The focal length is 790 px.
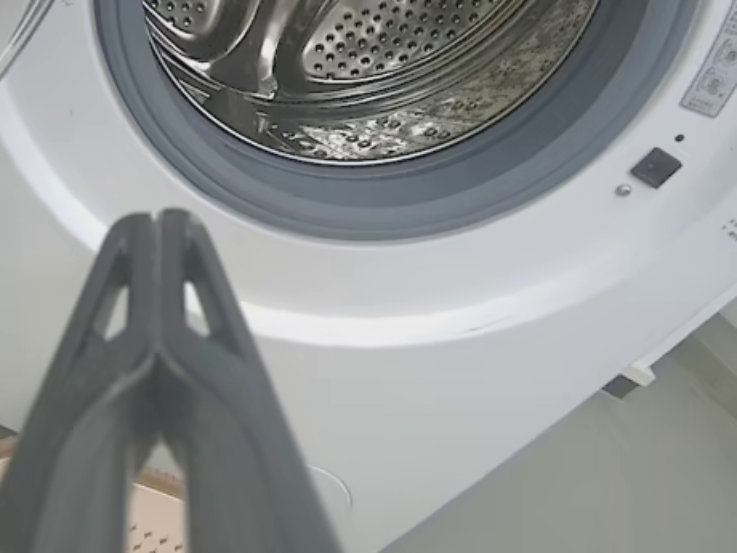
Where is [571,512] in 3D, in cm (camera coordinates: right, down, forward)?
(25.8, 31.0, 117.4)

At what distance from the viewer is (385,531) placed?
737 mm

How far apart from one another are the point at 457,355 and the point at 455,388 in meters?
0.034

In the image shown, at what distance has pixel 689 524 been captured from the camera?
4.458 feet

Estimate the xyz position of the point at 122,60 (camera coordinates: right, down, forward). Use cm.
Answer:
(-15.0, -13.4, 46.2)

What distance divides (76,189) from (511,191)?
29.0 cm

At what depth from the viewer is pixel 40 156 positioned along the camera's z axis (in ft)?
1.590

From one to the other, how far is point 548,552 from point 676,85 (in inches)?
28.38

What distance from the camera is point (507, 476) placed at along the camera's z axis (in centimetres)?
113.3

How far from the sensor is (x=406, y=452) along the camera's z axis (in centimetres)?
67.1

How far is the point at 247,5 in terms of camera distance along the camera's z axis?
82.4 centimetres

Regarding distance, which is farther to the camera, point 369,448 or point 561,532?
point 561,532

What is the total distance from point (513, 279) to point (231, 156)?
0.706 feet

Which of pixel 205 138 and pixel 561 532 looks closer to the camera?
pixel 205 138

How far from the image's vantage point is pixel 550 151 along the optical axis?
0.534m

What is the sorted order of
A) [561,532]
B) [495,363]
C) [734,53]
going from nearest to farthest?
[734,53] < [495,363] < [561,532]

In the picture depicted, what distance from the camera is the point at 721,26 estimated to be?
49.2 cm

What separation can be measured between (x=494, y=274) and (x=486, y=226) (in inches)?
1.60

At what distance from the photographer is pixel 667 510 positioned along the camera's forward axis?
1351 mm

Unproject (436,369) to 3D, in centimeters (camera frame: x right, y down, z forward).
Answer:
(4.6, 6.7, 61.4)

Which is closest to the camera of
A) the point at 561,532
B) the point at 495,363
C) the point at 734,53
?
the point at 734,53

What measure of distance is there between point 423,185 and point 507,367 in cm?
15.4
